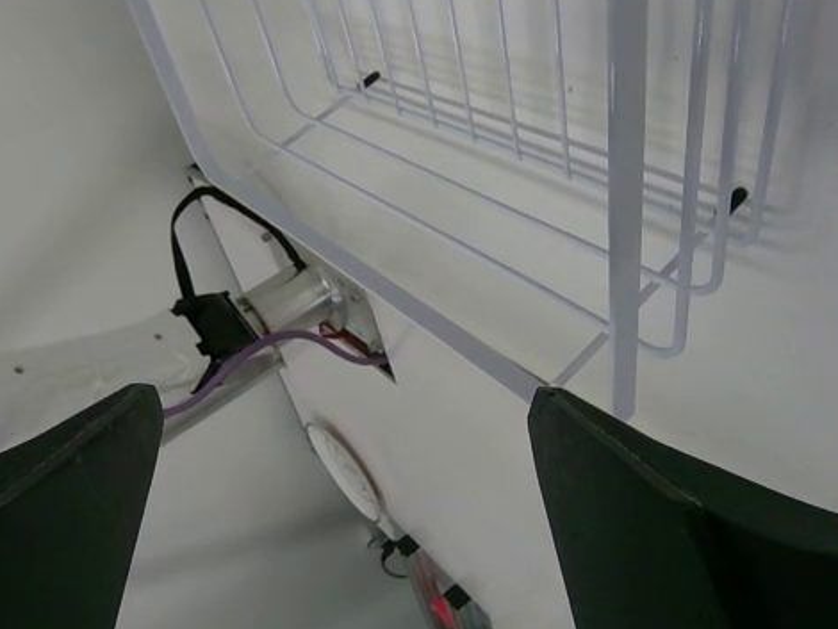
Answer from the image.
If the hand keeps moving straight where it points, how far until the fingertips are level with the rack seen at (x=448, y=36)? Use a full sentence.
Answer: The rack seen at (x=448, y=36) lies ahead of the gripper tips, along the gripper axis, by 25.4 centimeters.
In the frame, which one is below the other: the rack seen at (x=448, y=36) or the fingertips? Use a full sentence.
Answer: The fingertips appear below the rack seen at (x=448, y=36) in the frame.
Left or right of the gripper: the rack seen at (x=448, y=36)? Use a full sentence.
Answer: For alignment with the rack seen at (x=448, y=36), the direction of travel is right.
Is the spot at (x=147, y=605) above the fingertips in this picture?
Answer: No.
